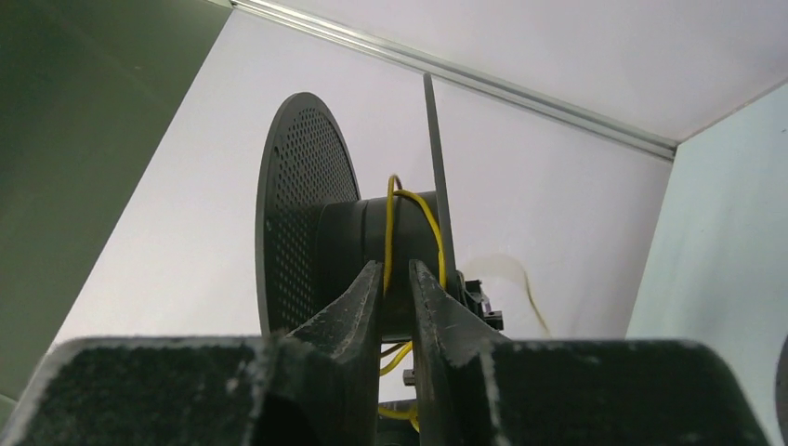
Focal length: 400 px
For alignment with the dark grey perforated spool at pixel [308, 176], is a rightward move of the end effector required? Nope.
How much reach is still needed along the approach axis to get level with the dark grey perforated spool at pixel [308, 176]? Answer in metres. Looks like 0.06 m.
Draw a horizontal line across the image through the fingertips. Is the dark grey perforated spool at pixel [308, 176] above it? Yep.
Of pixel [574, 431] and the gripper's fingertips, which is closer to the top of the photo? The gripper's fingertips are nearer the top of the photo than pixel [574, 431].
